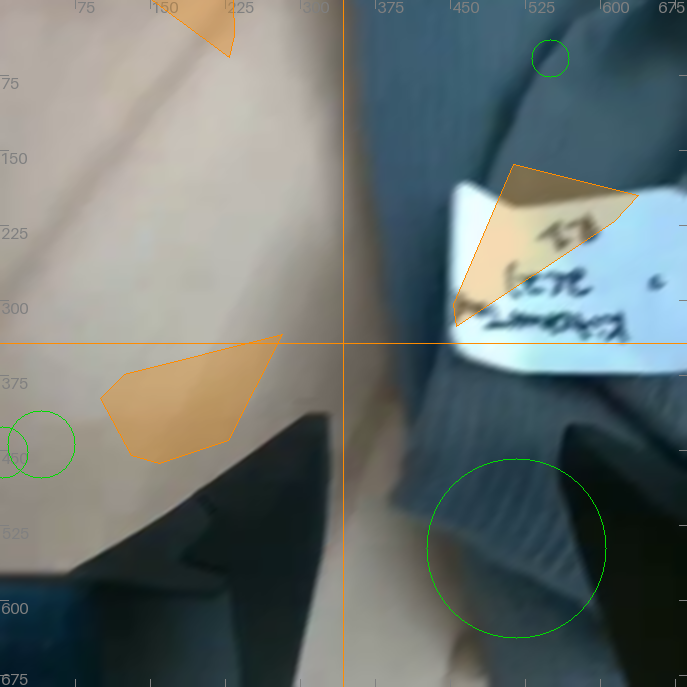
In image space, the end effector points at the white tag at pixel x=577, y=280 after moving up.
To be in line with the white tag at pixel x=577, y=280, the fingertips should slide 1.2 inches right.
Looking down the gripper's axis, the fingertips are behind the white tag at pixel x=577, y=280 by 1.7 inches.
